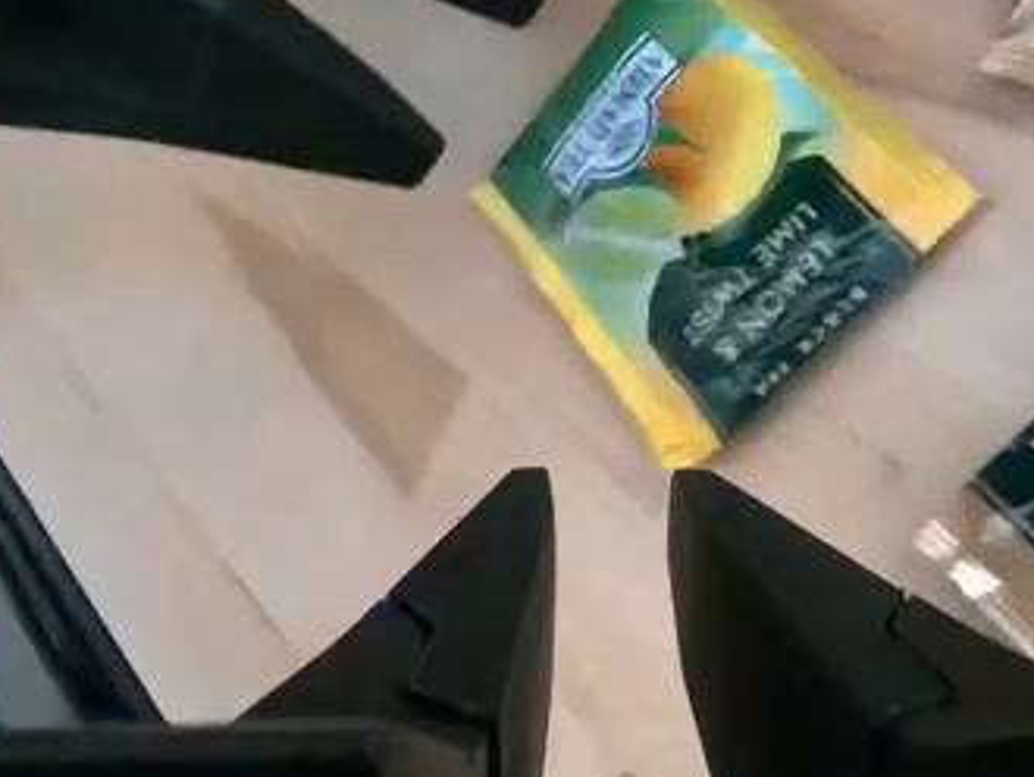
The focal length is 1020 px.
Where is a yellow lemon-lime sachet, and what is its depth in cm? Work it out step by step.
Position in the image: (715, 202)
Opposite edges: (578, 338), (828, 65)
Size in the image = sqrt((828 - 578)**2 + (338 - 65)**2) = 370 px
True size ~ 6.4 cm
Depth = focal length * true size / size in the image = 1020 * 6.4 / 370 = 17.6 cm
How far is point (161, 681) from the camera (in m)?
0.27
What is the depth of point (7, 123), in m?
0.16
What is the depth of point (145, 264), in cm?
29.1
